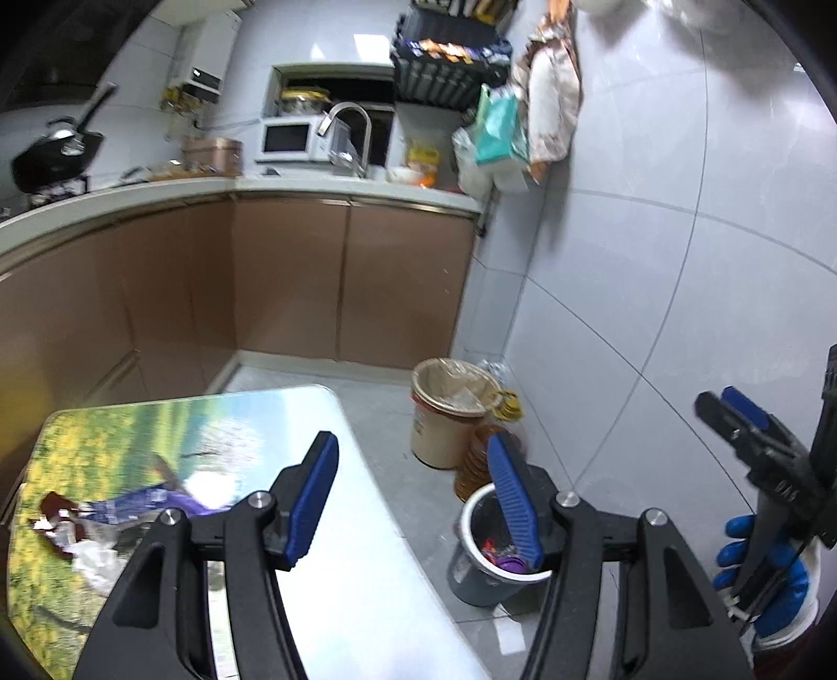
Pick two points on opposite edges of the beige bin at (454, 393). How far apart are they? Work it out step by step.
Physical size: about 35.0 cm
Opposite edges: (453, 467), (456, 359)
Size in the image = sqrt((456 - 453)^2 + (467 - 359)^2) = 108 px
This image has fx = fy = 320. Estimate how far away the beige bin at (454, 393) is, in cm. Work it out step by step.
Distance = focal length * physical size / size in the image = 320 * 35.0 / 108 = 103.7 cm
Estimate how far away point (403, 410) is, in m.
1.236
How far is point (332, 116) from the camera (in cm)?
106.7
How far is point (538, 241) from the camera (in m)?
0.901
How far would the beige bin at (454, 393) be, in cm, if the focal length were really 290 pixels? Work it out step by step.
Distance = focal length * physical size / size in the image = 290 * 35.0 / 108 = 94.0 cm
